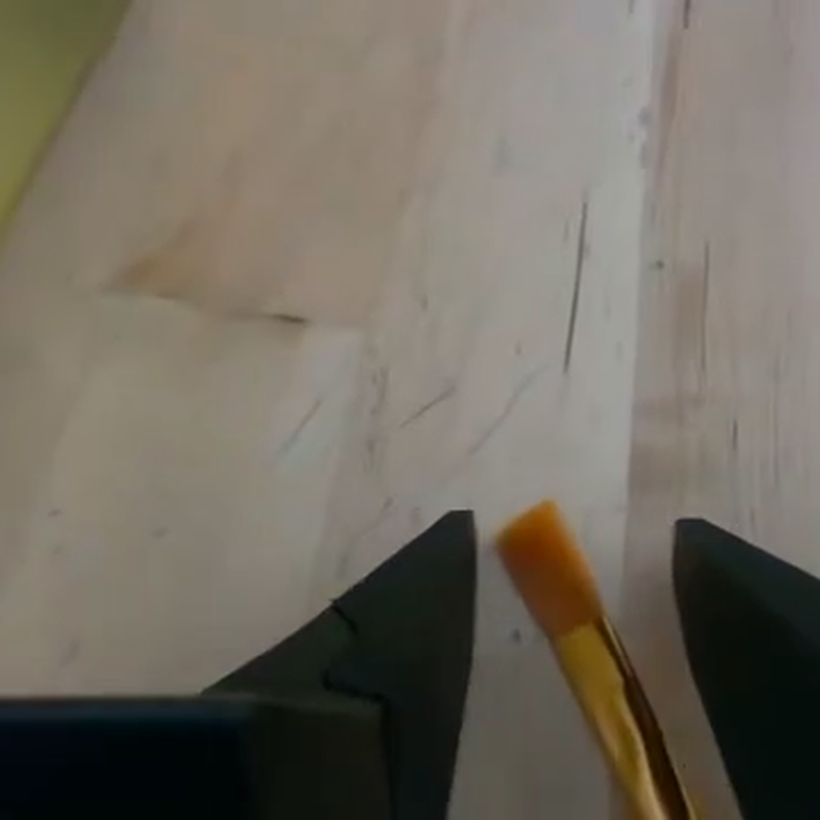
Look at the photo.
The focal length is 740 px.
**Question:** Robot, how far up or down in your own frame do you need to shift to line up with the brush at column 570, row 616 (m)?
**Answer:** I'd say 0.009 m down.

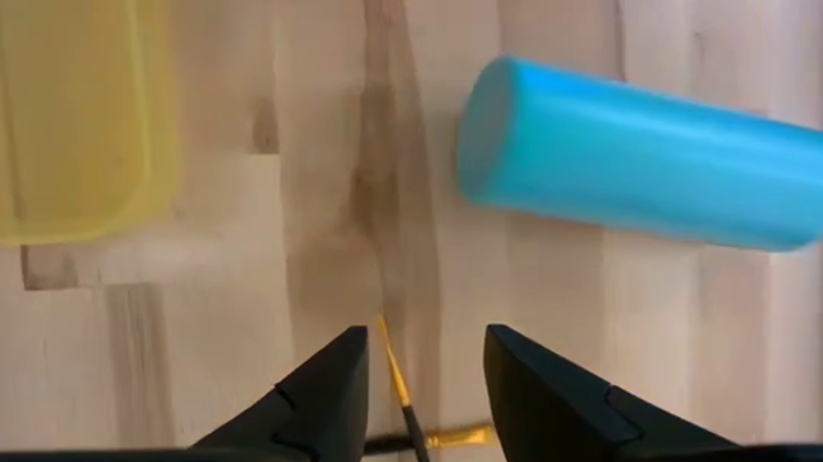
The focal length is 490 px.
**Question:** Robot, how far up or down in your own frame do you need to shift to line up with the thin orange-tipped brush at column 394, row 375 (m)?
**Answer:** I'd say 0.051 m down.

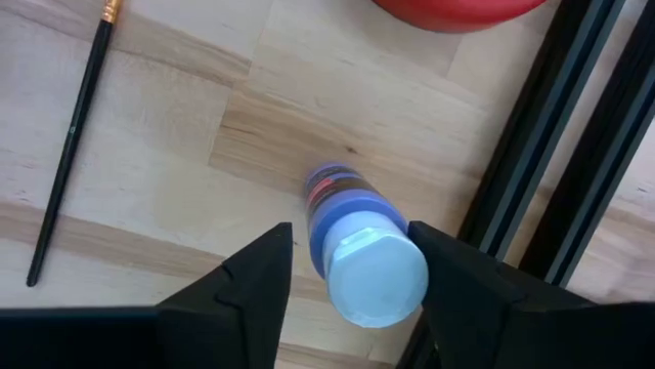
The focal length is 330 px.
**Question:** Robot, how far up or down in your own frame do you need to shift to line up with the blue paint bottle at column 338, row 195 (m)?
**Answer:** I'd say 0.014 m up.

